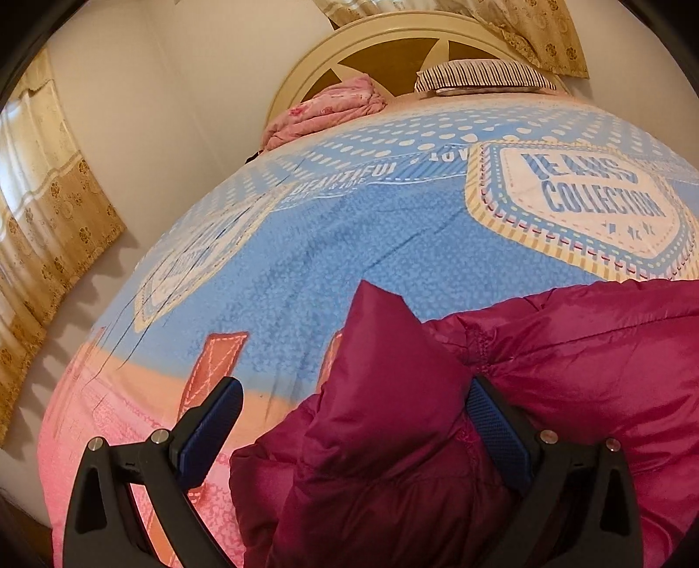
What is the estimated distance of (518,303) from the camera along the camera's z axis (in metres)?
0.120

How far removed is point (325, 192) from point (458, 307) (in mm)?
260

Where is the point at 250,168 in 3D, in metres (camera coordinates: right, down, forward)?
(-0.372, -0.477, 0.843)

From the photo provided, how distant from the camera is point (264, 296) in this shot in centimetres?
21.8

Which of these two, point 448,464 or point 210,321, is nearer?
point 448,464

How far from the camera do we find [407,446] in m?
0.082

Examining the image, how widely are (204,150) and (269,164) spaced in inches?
55.58

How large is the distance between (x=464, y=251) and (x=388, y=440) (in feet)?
0.471

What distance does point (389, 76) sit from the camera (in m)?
1.045

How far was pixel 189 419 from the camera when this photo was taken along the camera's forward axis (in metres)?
0.069

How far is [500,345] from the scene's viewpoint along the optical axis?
10.5cm

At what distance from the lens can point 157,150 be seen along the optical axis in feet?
3.970

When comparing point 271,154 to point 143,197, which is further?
point 143,197

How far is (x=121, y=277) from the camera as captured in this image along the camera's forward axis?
3.578 ft

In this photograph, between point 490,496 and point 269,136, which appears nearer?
point 490,496

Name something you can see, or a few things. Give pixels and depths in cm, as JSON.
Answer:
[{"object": "bed", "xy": [350, 245], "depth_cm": 22.7}]

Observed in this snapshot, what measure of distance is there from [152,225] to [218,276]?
5.009 ft

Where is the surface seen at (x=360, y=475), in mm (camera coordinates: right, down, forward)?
(3, 60, 77)
